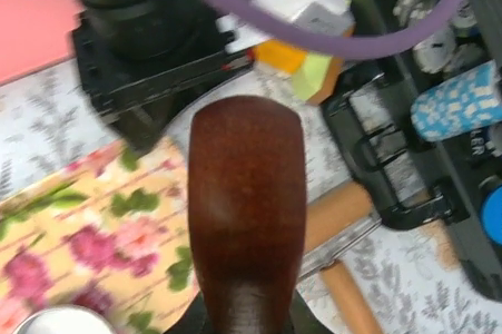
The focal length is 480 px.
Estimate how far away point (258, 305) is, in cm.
7.8
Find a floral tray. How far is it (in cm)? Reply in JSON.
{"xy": [81, 243], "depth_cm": 34.9}
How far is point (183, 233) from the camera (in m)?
0.368
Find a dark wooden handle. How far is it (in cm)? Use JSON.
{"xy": [245, 156], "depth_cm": 6.0}
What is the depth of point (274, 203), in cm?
6.2
